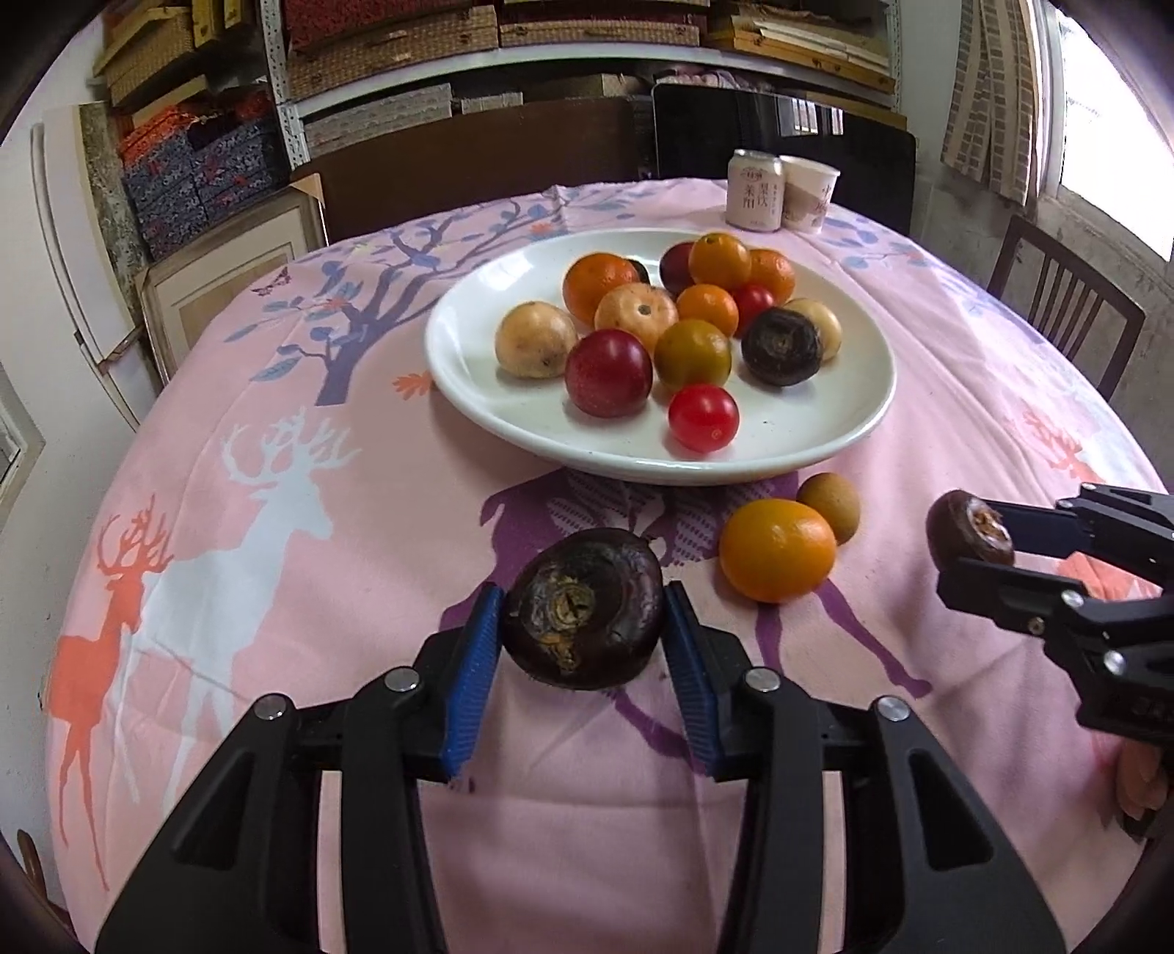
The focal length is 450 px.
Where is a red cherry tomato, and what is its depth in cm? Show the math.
Pixel: (703, 412)
Endpoints: (668, 418), (739, 418)
Size in pixels = 739 − 668 = 71 px
True size ≈ 2.9 cm
Depth = focal length × true size / size in pixels = 450 × 2.9 / 71 = 18.4 cm
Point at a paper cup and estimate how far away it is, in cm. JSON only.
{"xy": [808, 190], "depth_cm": 37.2}
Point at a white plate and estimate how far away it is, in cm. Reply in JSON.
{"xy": [800, 425], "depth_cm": 19.3}
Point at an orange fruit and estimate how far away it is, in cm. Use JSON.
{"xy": [776, 548], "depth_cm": 13.1}
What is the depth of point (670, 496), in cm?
18.1
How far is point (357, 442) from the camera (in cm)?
21.5
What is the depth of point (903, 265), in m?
0.345
